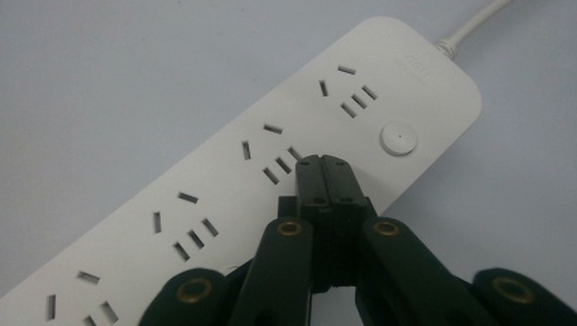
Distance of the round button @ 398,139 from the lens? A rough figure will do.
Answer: 12 cm
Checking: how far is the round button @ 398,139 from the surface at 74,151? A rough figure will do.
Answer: 15 cm
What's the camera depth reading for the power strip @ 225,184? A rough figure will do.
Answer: 11 cm
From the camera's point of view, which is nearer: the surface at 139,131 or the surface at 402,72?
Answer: the surface at 402,72
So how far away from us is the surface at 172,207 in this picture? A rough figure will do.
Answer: 11 cm
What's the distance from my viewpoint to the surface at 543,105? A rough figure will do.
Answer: 16 cm
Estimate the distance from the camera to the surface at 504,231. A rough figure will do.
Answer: 14 cm
